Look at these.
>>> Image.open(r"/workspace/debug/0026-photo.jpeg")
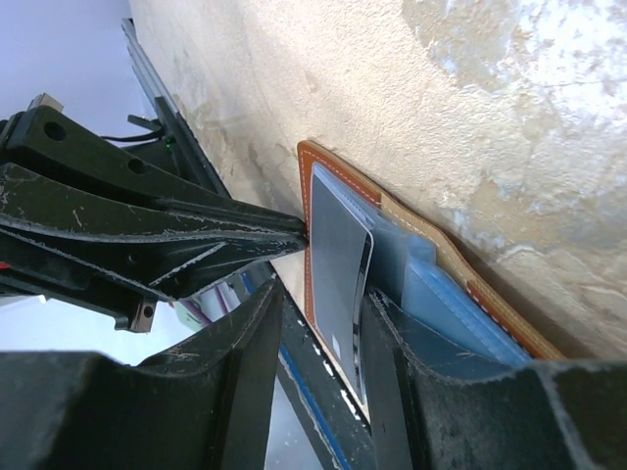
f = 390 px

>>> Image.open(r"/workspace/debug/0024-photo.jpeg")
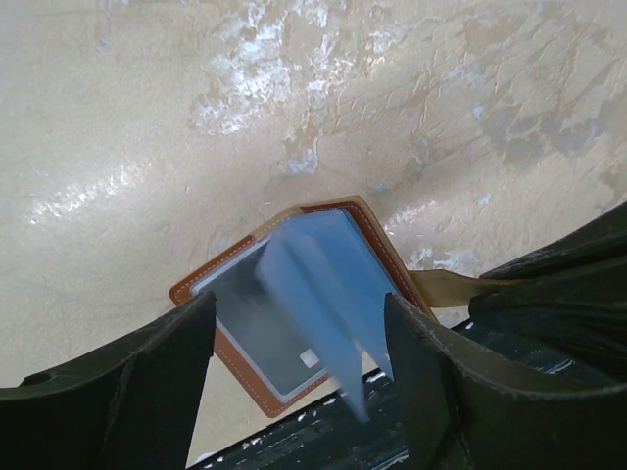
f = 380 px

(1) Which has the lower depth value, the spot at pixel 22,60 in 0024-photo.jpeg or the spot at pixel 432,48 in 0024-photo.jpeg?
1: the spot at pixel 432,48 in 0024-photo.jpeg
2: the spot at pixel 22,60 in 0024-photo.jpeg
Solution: 2
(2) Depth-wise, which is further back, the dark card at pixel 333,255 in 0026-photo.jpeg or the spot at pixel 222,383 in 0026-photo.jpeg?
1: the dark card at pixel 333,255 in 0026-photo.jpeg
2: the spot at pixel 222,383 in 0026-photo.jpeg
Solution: 1
